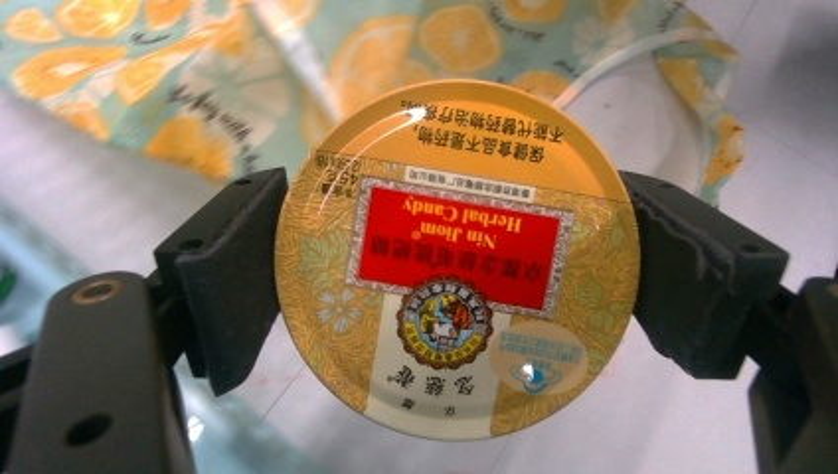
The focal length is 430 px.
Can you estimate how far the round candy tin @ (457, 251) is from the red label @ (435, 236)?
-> 0.5 centimeters.
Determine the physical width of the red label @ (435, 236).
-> 1.3 centimeters.
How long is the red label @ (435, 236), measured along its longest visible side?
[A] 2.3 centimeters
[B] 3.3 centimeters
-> [B]
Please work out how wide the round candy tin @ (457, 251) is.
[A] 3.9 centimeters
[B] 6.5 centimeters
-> [B]
